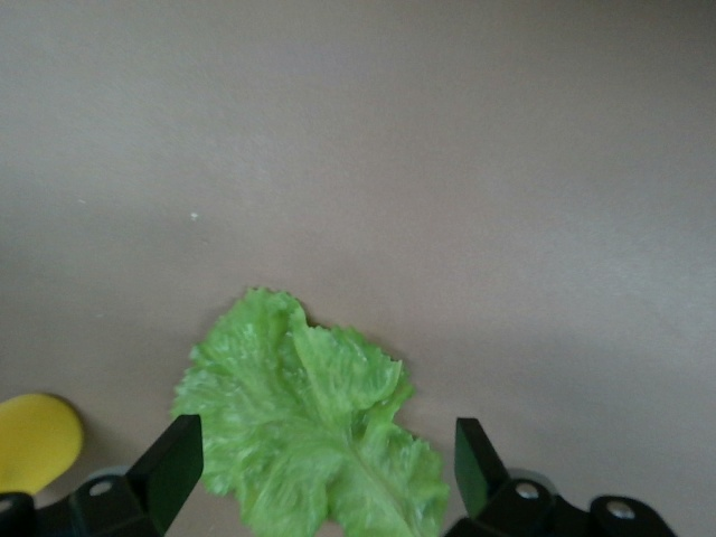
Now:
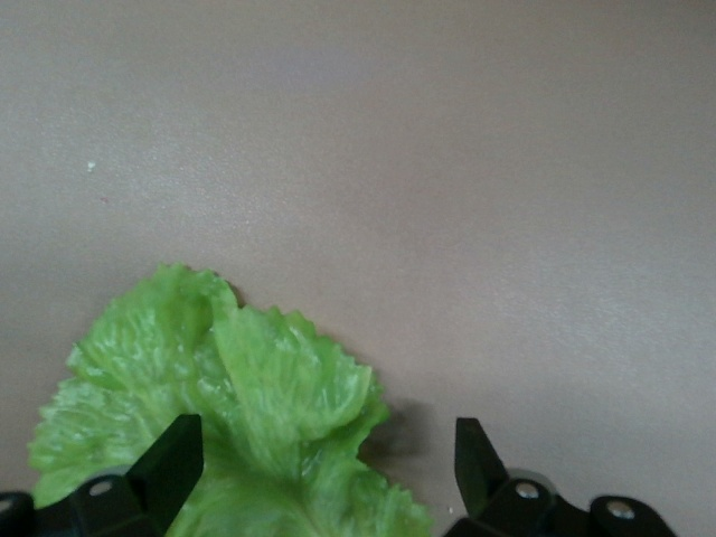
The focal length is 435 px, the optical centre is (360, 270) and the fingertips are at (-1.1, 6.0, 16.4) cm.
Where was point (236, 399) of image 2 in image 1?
[308, 382]
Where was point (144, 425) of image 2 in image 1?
[247, 399]
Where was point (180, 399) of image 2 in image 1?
[271, 383]
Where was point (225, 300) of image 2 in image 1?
[299, 317]
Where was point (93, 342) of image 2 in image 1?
[212, 347]
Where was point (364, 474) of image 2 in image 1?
[396, 432]
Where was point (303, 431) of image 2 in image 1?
[355, 404]
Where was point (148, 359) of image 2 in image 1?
[250, 358]
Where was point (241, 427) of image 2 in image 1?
[312, 401]
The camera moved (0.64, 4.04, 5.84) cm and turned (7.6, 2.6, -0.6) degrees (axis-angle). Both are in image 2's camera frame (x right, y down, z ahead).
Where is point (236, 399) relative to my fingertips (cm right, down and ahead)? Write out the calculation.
In image 1: (308, 382)
Lens distortion: small
With the camera's turn undone = (308, 382) rotated by (-7.6, -2.6, 0.6) degrees = (283, 446)
Disparity in x = 283 - 236 = 47 px
Pixels from centre = 283 - 360 = -77 px
Depth = (focal length * move right - pixels from centre * move ahead) / disparity = (435 * 0.64 - (-77) * 5.84) / 47 = (278.4 - (-449.68)) / 47 = 728.08 / 47 = 15.5 cm
Right of the camera = (x - centre x) * depth / focal length = (236 - 360) * 15.5 / 435 = -4.4 cm
Down from the camera = (y - centre y) * depth / focal length = (399 - 270) * 15.5 / 435 = 4.6 cm
From the fingertips = (right, down, depth) - fingertips = (-4.4, 4.6, 15.5) - (-1.1, 6.0, 16.4) = (-3.3, -1.4, -0.9) cm
Between the fingers? maybe
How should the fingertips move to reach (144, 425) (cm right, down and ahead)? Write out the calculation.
In image 1: (247, 399)
Lens distortion: small
With the camera's turn undone = (247, 399) rotated by (-7.6, -2.6, 0.6) degrees = (218, 466)
Disparity in x = 218 - 144 = 74 px
Pixels from centre = 218 - 360 = -142 px
Depth = (focal length * move right - pixels from centre * move ahead) / disparity = (435 * 0.64 - (-142) * 5.84) / 74 = (278.4 - (-829.28)) / 74 = 1107.68 / 74 = 15.0 cm
Right of the camera = (x - centre x) * depth / focal length = (144 - 360) * 15.0 / 435 = -7.4 cm
Down from the camera = (y - centre y) * depth / focal length = (425 - 270) * 15.0 / 435 = 5.3 cm
From the fingertips = (right, down, depth) - fingertips = (-7.4, 5.3, 15.0) - (-1.1, 6.0, 16.4) = (-6.3, -0.7, -1.4) cm
Between the fingers? no
